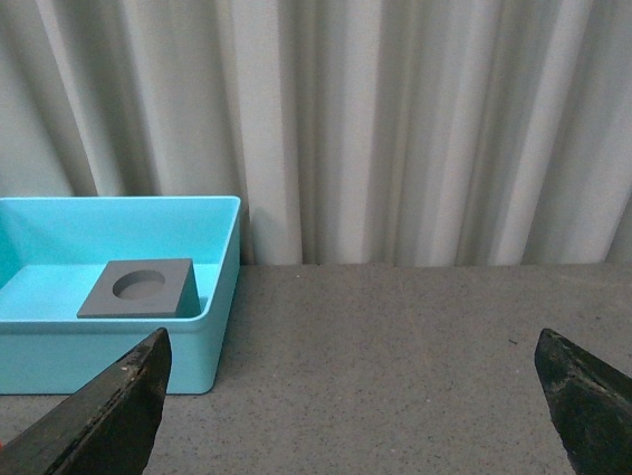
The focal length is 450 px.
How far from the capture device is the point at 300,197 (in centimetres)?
59.8

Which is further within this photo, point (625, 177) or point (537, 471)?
point (625, 177)

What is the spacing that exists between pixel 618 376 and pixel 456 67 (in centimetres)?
48.5

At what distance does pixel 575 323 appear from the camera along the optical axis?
514 millimetres

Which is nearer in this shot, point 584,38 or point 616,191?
point 584,38

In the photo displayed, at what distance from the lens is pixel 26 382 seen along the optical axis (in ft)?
1.331

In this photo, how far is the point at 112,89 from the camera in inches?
21.21

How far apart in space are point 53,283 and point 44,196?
11.5 centimetres

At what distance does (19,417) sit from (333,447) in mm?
287

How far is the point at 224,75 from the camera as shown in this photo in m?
0.535

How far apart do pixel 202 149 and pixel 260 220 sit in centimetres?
11.9

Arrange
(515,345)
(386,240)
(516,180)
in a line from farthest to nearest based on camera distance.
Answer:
1. (386,240)
2. (516,180)
3. (515,345)

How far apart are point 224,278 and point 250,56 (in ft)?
0.807

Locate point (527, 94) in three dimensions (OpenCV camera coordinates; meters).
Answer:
(0.258, -0.175, 0.545)

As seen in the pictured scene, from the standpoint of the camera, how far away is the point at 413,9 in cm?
50.3

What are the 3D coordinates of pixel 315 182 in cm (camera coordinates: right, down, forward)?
(-0.1, -7.4, 60.4)

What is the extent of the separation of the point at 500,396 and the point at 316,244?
31.8 cm

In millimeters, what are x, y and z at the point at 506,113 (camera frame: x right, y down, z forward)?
(241, -158, 567)

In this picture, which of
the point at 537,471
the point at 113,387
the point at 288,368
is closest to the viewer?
the point at 113,387

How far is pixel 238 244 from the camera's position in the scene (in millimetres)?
574

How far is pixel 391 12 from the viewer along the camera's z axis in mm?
484

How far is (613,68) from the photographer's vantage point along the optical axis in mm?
531

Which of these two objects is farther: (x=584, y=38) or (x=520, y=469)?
(x=584, y=38)
